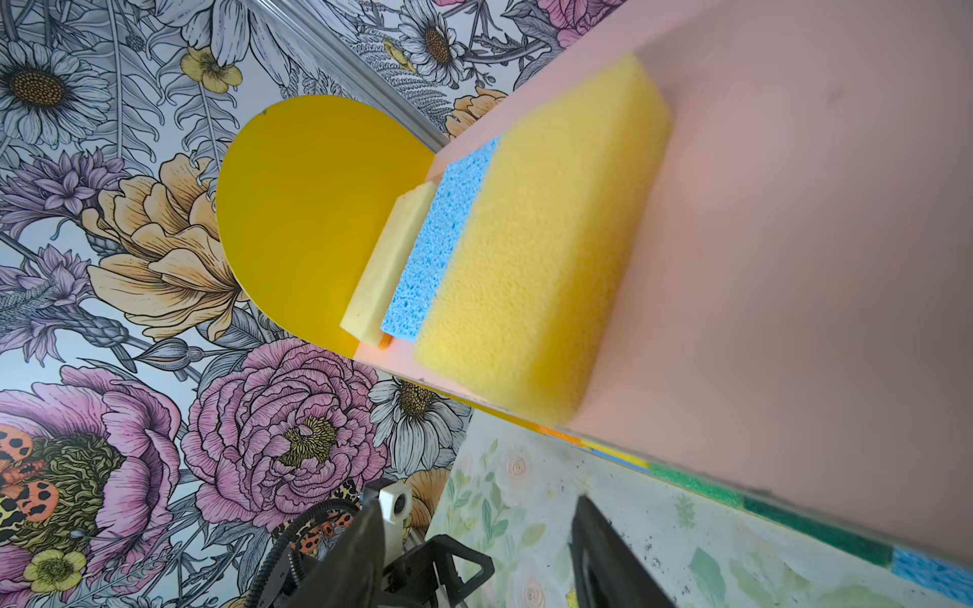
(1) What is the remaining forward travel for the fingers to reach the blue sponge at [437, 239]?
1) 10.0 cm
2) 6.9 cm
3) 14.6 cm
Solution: 3
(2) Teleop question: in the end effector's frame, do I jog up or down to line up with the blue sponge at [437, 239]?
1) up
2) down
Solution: 1
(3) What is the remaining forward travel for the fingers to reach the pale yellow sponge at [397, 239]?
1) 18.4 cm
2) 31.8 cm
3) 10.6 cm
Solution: 1
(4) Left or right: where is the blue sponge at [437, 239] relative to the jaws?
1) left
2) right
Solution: 1
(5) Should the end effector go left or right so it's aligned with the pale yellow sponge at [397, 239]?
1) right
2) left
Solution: 2
